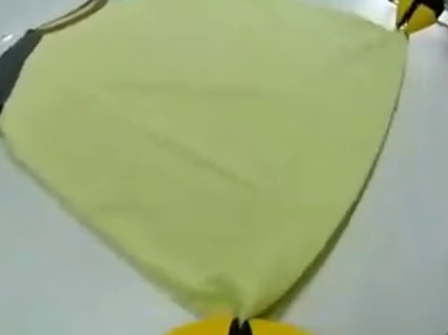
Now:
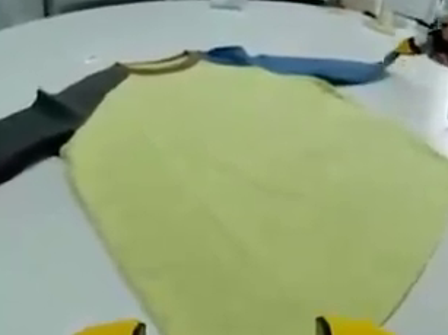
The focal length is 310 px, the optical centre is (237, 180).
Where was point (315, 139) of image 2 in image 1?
[244, 35]
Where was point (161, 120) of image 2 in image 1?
[83, 64]
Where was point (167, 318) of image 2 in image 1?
[137, 248]
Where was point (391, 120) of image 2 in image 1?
[318, 3]
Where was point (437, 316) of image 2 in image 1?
[418, 176]
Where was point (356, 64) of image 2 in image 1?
out of view
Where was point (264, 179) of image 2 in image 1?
[201, 85]
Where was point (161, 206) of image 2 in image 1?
[104, 142]
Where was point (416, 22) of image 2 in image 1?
out of view
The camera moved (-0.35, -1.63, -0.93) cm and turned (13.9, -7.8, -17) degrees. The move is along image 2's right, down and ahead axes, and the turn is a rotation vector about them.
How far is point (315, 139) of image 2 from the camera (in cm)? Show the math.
Same point in image 1: (244, 35)
Lens distortion: too large to triangulate
Estimated depth ≈ 31.6 cm
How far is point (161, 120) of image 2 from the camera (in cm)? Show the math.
Same point in image 1: (83, 64)
Lens distortion: too large to triangulate
Estimated depth ≈ 30.6 cm
